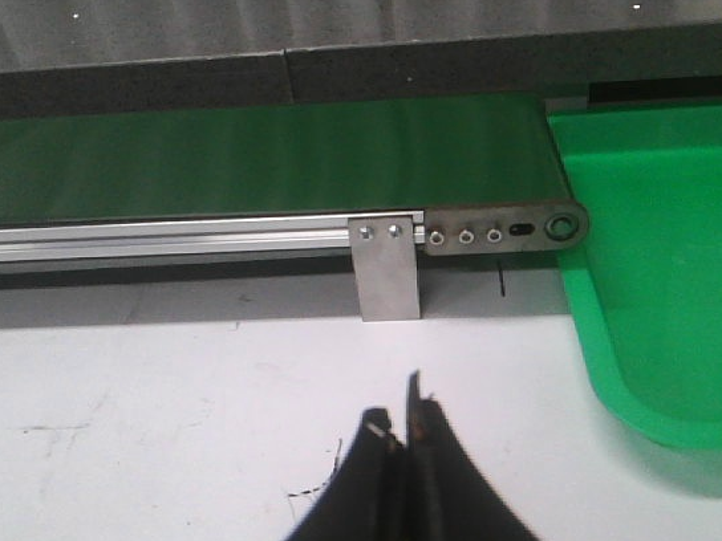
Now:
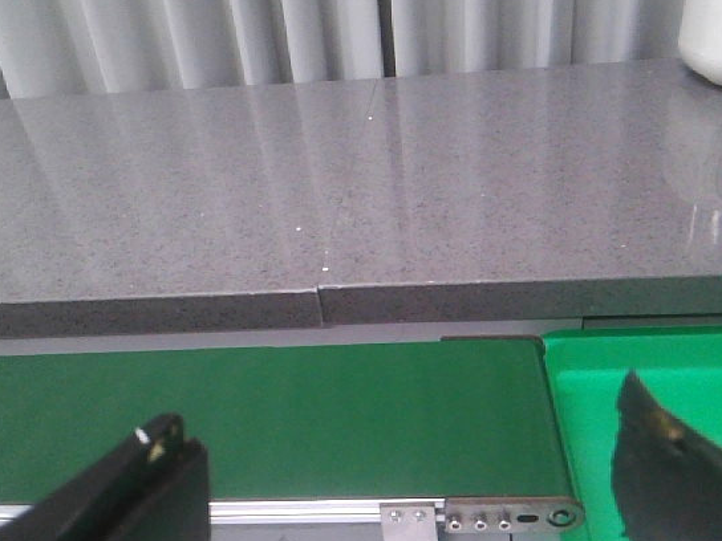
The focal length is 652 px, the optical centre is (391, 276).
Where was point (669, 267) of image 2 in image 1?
[689, 17]
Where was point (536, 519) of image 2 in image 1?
[532, 229]
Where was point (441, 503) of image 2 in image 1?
[420, 215]
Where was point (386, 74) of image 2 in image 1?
out of view
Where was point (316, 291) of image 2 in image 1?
[283, 54]
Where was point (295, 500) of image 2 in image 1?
[249, 218]
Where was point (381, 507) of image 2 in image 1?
[350, 222]
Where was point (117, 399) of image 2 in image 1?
[50, 151]
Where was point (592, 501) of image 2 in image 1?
[597, 256]
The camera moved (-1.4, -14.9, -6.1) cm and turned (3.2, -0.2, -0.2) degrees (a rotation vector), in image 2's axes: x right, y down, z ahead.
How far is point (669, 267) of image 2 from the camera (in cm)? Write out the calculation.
Match in image 1: (689, 17)
Lens distortion: small
Corrected for the turn = (689, 17) rotated by (-3.2, 0.2, 0.2) degrees = (687, 59)
Disparity in y = 59 - 267 = -208 px
Pixels from centre = 59 - 276 = -217 px
Depth = (focal length * move down - pixels from centre * move ahead) / disparity = (652 * (-14.9) - (-217) * (-6.1)) / (-208) = (-9714.8 - 1323.7) / (-208) = -11038.5 / (-208) = 53.1 cm
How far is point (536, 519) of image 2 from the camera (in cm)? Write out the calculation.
Match in image 1: (532, 229)
Lens distortion: small
Corrected for the turn = (532, 229) rotated by (-3.2, 0.2, 0.2) degrees = (534, 266)
Disparity in y = 266 - 519 = -253 px
Pixels from centre = 266 - 276 = -10 px
Depth = (focal length * move down - pixels from centre * move ahead) / disparity = (652 * (-14.9) - (-10) * (-6.1)) / (-253) = (-9714.8 - 61) / (-253) = -9775.8 / (-253) = 38.6 cm
